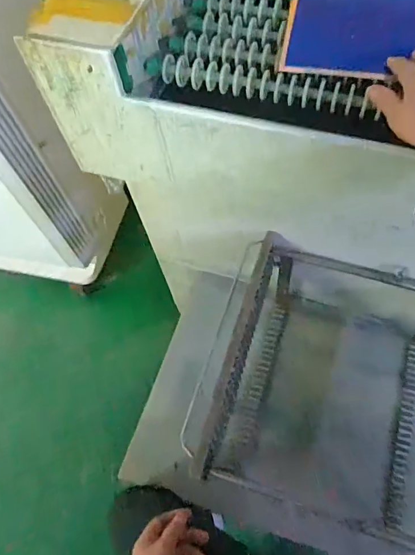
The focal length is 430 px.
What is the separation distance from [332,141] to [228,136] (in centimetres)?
13.7

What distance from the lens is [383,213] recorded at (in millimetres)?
648

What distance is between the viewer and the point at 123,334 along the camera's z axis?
170.3 centimetres

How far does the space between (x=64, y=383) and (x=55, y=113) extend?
1.206 meters

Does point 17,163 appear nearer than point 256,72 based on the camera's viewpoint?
No

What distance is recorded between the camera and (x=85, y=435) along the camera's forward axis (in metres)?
1.599

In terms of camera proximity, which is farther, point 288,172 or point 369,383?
point 369,383

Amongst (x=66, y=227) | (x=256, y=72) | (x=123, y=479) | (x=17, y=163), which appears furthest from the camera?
(x=66, y=227)

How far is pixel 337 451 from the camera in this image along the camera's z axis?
820mm

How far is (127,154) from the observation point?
0.699 metres

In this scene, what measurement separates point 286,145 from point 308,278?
40.3cm

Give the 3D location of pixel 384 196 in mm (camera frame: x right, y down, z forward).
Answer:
(260, -119, 621)

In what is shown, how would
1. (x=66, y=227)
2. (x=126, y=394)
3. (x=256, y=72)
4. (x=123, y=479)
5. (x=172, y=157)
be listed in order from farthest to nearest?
1. (x=126, y=394)
2. (x=66, y=227)
3. (x=123, y=479)
4. (x=172, y=157)
5. (x=256, y=72)

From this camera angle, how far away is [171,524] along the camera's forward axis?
2.013ft

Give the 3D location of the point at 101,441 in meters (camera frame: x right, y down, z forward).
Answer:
(-0.377, 0.586, 1.600)

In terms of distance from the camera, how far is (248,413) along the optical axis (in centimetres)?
85.0

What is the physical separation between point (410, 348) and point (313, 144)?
522mm

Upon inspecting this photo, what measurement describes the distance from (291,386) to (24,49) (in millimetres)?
727

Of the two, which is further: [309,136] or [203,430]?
[203,430]

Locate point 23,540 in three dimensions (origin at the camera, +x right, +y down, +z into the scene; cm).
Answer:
(-57.1, 81.4, 140.8)

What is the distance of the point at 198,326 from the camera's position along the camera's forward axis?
3.140ft

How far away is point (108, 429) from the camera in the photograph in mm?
1620

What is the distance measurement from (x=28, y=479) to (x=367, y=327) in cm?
124.7
